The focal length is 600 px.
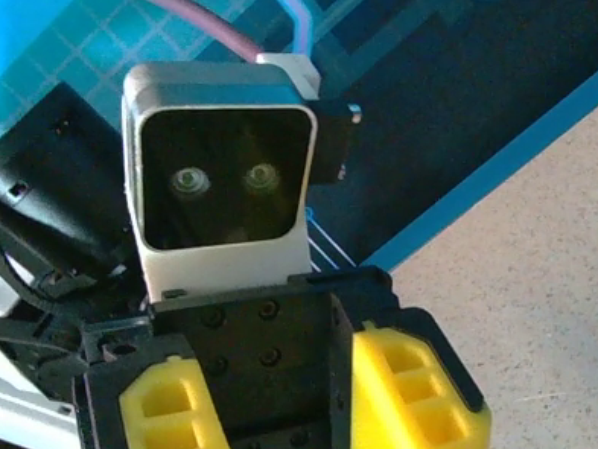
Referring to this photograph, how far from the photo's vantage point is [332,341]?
0.178 meters

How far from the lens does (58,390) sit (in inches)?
11.58

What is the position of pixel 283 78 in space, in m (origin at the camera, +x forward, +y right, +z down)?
(0.155, -0.004, -0.036)

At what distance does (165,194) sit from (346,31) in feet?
1.742

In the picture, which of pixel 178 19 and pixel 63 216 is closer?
pixel 63 216

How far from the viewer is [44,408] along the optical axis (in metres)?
0.401

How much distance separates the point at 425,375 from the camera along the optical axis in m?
0.149

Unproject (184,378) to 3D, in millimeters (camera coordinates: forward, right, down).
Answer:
(141, -27, 36)

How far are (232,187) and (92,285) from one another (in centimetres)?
10.2

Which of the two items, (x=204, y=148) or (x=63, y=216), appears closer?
(x=204, y=148)

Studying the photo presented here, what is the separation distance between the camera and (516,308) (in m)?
0.483

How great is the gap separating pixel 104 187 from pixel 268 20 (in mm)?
453

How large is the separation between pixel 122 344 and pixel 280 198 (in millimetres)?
58

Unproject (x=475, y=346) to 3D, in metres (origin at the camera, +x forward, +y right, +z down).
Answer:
(0.485, 0.149, 0.102)

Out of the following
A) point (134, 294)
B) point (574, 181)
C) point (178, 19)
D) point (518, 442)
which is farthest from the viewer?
point (178, 19)

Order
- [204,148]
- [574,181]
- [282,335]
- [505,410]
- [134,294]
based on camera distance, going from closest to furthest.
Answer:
[204,148] < [282,335] < [134,294] < [505,410] < [574,181]

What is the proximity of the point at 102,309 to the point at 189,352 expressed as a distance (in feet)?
0.420

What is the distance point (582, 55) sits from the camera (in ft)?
2.209

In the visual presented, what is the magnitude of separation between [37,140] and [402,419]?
0.155 meters

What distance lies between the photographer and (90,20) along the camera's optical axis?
61.4 centimetres

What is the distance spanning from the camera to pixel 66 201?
219 millimetres

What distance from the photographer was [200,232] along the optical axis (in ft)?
0.545
